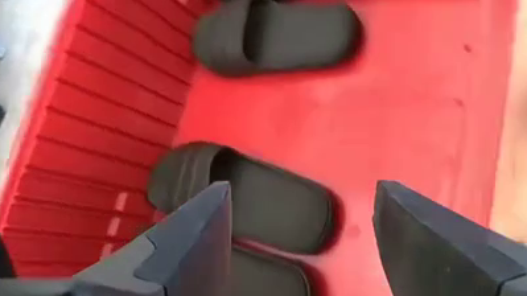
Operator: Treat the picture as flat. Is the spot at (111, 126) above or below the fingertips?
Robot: Above
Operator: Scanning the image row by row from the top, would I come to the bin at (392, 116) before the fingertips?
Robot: Yes
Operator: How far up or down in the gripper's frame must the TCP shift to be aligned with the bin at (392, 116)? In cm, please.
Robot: Down 8.9 cm
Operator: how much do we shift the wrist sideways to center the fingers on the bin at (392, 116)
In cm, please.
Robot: Right 12.2 cm
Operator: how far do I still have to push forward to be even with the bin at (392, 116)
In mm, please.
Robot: Roughly 329 mm
